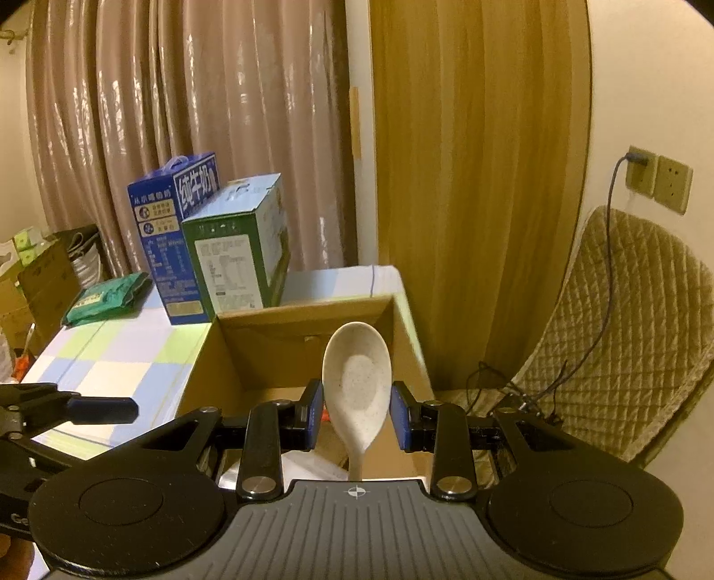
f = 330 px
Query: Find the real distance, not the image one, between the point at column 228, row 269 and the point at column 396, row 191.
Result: roughly 0.350 metres
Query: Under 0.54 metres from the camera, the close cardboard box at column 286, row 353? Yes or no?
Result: yes
